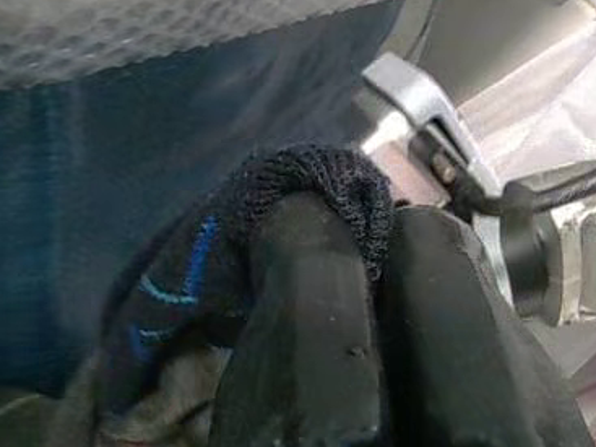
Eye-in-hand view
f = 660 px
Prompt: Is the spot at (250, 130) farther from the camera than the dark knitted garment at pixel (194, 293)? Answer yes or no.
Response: Yes

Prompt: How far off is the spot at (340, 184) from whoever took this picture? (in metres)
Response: About 0.088 m

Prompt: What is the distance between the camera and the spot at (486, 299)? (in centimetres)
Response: About 7.3 cm

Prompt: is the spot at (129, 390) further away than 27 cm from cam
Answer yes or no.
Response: No

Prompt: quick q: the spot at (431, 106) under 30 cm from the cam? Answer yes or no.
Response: Yes

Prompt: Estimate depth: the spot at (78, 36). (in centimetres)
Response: About 17.1 cm

